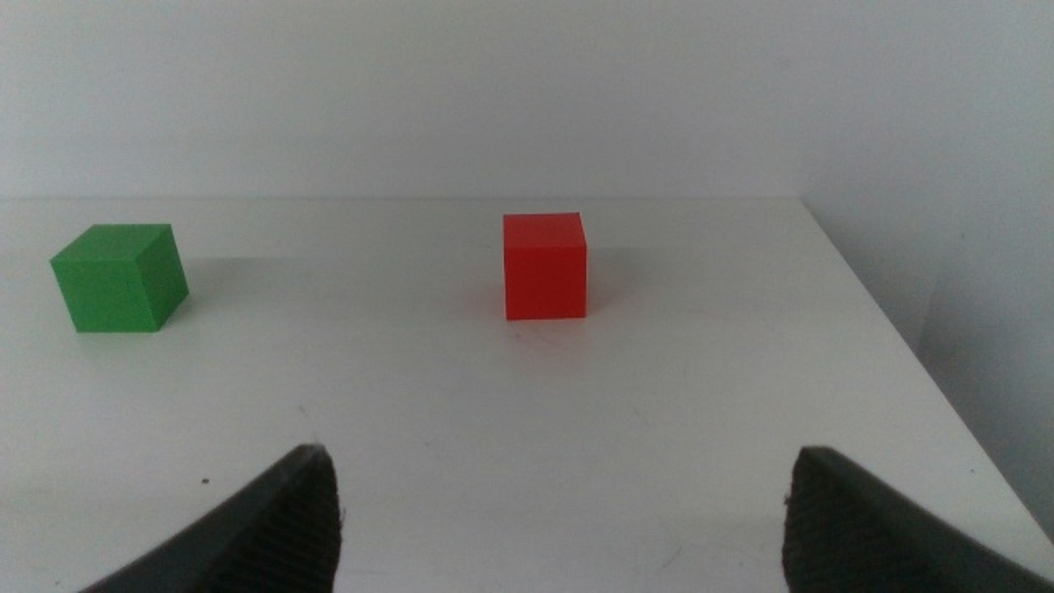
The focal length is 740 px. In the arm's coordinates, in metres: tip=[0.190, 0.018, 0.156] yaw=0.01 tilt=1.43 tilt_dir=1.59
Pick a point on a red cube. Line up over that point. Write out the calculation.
Red cube: at (547, 262)
Where the gripper would land: below the picture
Offset right in the picture ≈ 0.003 m
Offset up in the picture ≈ 0.310 m
Picture right, in the arm's axes = (cos(yaw), sin(yaw)) = (cos(0.01), sin(0.01)) = (1.000, 0.010)
Picture up, in the arm's axes = (-sin(yaw), cos(yaw)) = (-0.010, 1.000)
Move = offset right × picture right + offset up × picture up = 0.003 × (1.000, 0.010) + 0.310 × (-0.010, 1.000) = (0.000, 0.310) m
Target = tip + move = (0.190, 0.018) + (0.000, 0.310) = (0.190, 0.328) m
Distance to move = √(0.000² + 0.310²) = 0.310 m
Lined up before the move (within 0.02 m)? 0.310 ≥ 0.02, so no
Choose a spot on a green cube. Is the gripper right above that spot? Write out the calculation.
Green cube: at (121, 275)
Where the gripper would land: below the picture
Offset right in the picture ≈ -0.249 m
Offset up in the picture ≈ 0.304 m
Picture right, in the arm's axes = (cos(yaw), sin(yaw)) = (cos(0.01), sin(0.01)) = (1.000, 0.010)
Picture up, in the arm's axes = (-sin(yaw), cos(yaw)) = (-0.010, 1.000)
Move = offset right × picture right + offset up × picture up = -0.249 × (1.000, 0.010) + 0.304 × (-0.010, 1.000) = (-0.252, 0.302) m
Target = tip + move = (0.190, 0.018) + (-0.252, 0.302) = (-0.062, 0.320) m
Distance to move = √((-0.252)² + 0.302²) = 0.393 m
Lined up (within 0.02 m)? 0.393 ≥ 0.02, so no
